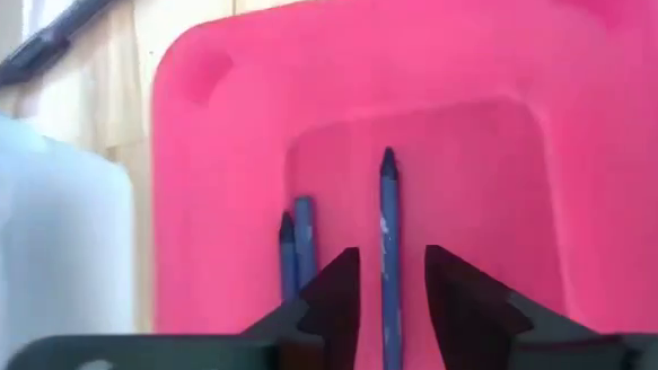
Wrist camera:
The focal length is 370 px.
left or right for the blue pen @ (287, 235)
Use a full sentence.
Measured against the claw, the blue pen @ (287, 235) lies left.

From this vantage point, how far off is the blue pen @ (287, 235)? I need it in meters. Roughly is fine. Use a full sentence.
From the lens, the blue pen @ (287, 235) is about 0.15 m away.

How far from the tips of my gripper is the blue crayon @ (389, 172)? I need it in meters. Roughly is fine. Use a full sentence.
The gap from the gripper tips to the blue crayon @ (389, 172) is around 0.04 m.

